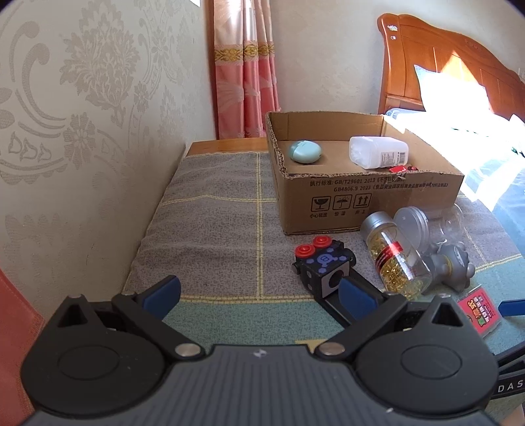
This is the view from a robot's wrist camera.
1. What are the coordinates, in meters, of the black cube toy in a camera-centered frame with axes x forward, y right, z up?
[0.203, 0.053, -0.036]
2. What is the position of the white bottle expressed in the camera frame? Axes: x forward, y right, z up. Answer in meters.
[0.328, 0.163, 0.103]
